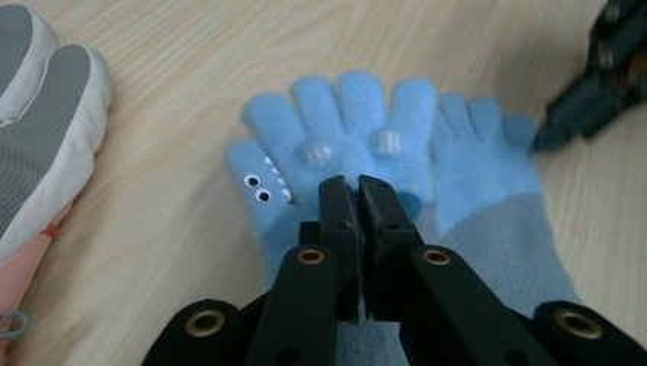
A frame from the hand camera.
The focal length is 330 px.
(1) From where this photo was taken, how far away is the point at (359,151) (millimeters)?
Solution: About 119 millimeters.
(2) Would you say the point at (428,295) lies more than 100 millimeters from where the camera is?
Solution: no
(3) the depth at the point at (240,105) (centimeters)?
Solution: 18.1 centimeters from the camera.
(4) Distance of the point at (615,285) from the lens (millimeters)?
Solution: That's 168 millimeters.
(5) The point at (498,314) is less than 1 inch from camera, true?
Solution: no
